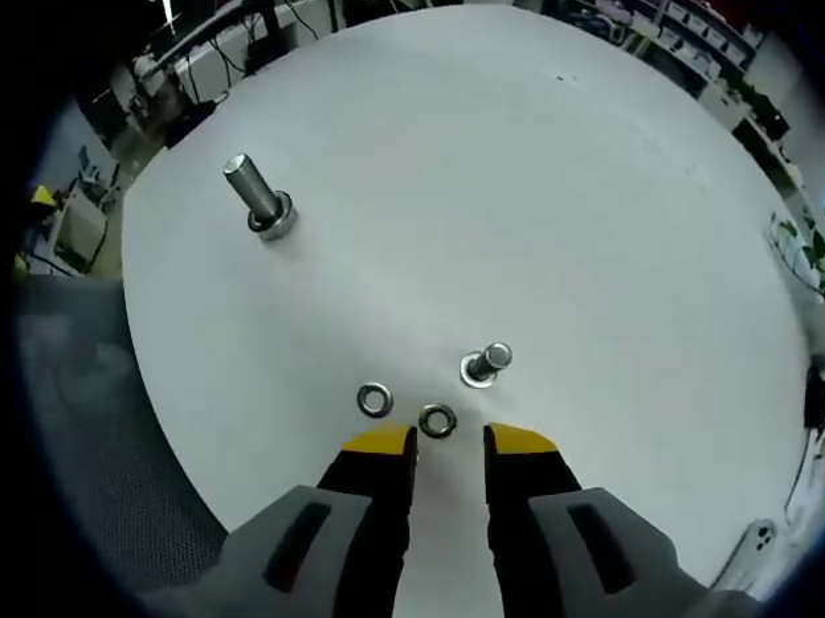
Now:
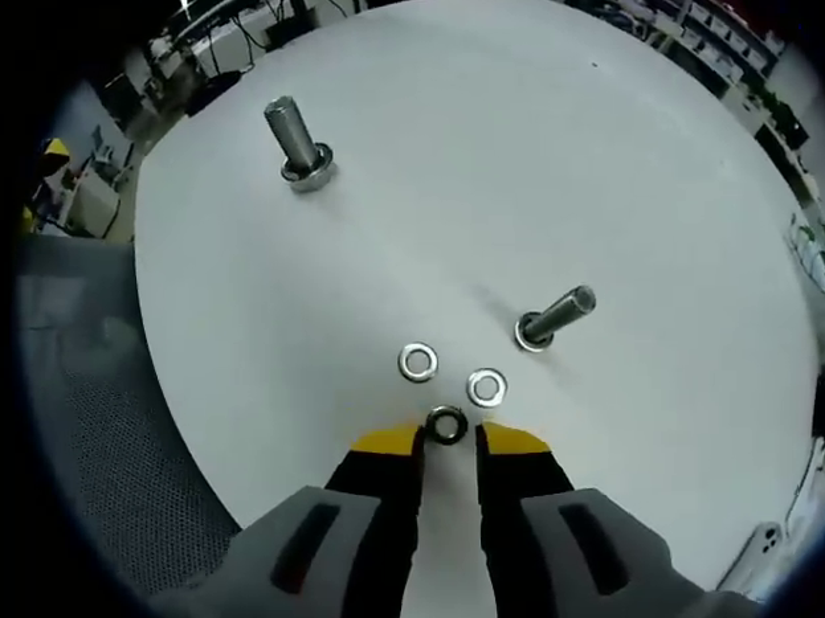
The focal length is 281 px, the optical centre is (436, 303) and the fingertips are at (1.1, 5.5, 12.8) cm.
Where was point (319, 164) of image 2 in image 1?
[281, 213]
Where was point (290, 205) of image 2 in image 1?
[259, 252]
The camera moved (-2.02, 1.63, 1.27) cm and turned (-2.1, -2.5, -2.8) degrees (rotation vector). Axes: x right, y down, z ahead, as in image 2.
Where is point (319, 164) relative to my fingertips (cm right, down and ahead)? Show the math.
Match in image 1: (281, 213)
Lens distortion: too large to triangulate
Estimated depth ≈ 14.8 cm
Right of the camera ≈ -7.3 cm
Down from the camera ≈ -8.6 cm
From the fingertips = (right, down, depth) - fingertips = (-7.3, -8.6, 14.8) - (1.1, 5.5, 12.8) = (-8.4, -14.1, 2.0) cm
Would closing now pinch that exact spot? no
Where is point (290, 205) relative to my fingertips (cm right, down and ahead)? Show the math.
Match in image 1: (259, 252)
Lens distortion: too large to triangulate
Estimated depth ≈ 16.1 cm
Right of the camera ≈ -9.8 cm
Down from the camera ≈ -6.5 cm
From the fingertips = (right, down, depth) - fingertips = (-9.8, -6.5, 16.1) - (1.1, 5.5, 12.8) = (-10.9, -12.0, 3.3) cm
Would closing now pinch that exact spot? no
